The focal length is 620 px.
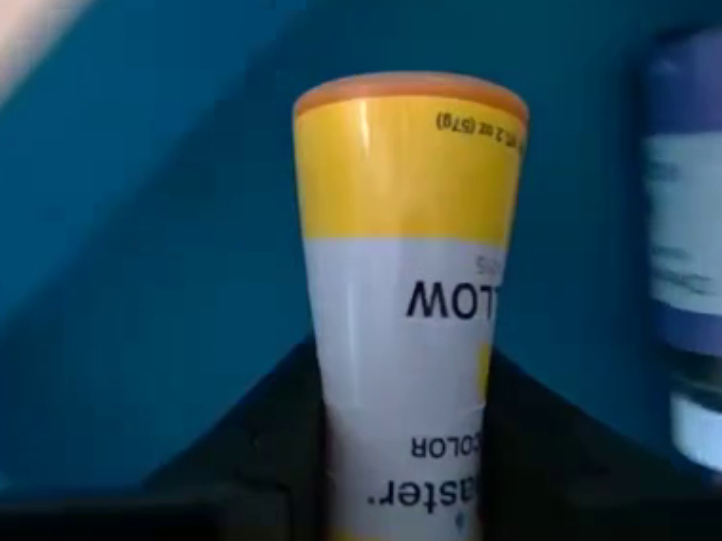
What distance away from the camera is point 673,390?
15.3 cm

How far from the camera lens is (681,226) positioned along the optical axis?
0.444 feet

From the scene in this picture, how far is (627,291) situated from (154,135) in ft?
0.430

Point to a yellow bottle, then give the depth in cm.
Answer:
(403, 298), 7.3 cm

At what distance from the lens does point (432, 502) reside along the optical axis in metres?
0.074

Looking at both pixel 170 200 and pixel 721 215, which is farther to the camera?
pixel 170 200

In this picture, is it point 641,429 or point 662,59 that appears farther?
point 641,429

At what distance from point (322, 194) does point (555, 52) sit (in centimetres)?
10.2

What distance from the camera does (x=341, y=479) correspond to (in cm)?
7.6

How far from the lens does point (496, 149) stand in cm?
7.6

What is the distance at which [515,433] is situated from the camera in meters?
0.073

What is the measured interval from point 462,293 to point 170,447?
0.451 feet

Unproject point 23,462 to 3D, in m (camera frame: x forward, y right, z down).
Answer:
(0.185, -0.104, 0.059)

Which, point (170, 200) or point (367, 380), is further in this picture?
point (170, 200)

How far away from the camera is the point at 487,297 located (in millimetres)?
77

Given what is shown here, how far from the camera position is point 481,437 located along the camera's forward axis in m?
0.082

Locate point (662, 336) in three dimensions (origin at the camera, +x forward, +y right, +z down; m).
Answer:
(0.149, 0.071, 0.016)
